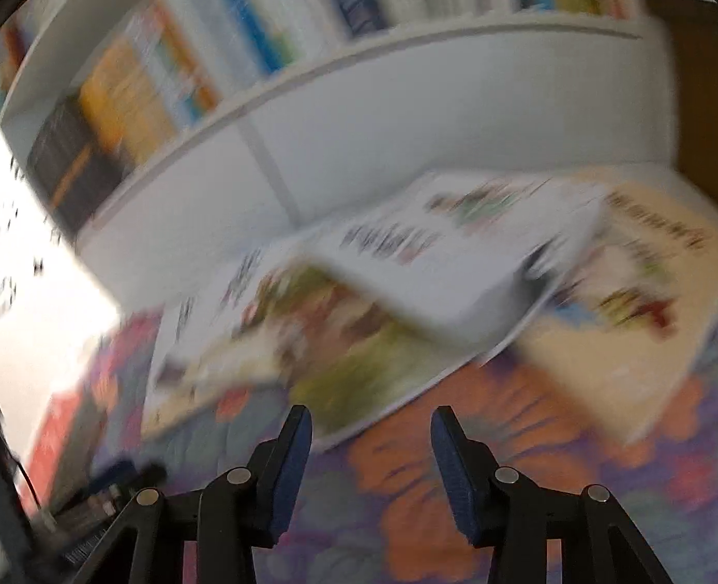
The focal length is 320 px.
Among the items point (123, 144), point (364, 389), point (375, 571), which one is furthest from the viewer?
point (123, 144)

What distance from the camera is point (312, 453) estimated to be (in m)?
0.15

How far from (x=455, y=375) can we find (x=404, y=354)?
0.099 ft

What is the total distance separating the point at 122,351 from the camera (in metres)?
0.34

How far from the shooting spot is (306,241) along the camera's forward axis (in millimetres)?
298

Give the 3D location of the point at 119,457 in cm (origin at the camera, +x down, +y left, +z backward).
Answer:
(14.4, 22.7, -20.3)

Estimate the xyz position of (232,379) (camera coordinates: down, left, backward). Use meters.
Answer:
(0.060, 0.091, -0.208)

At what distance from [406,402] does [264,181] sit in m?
0.33

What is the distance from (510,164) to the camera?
1.065 feet

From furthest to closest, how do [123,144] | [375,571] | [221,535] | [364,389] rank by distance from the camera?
[123,144], [364,389], [375,571], [221,535]

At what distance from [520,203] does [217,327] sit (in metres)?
0.27

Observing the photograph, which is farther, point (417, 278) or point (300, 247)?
point (300, 247)

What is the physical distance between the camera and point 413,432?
0.452 feet

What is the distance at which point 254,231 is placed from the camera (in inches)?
16.88

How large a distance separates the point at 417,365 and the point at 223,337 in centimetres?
16.5

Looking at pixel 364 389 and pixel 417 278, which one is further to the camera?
pixel 417 278

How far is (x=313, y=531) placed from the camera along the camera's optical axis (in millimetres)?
115

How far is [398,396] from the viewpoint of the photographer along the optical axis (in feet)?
0.50

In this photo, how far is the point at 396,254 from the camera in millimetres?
222

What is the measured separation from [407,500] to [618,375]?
0.11 metres

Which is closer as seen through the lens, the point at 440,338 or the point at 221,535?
the point at 221,535

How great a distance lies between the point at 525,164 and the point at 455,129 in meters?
0.09

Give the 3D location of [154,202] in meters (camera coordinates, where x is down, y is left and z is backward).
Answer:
(-0.145, 0.306, -0.396)
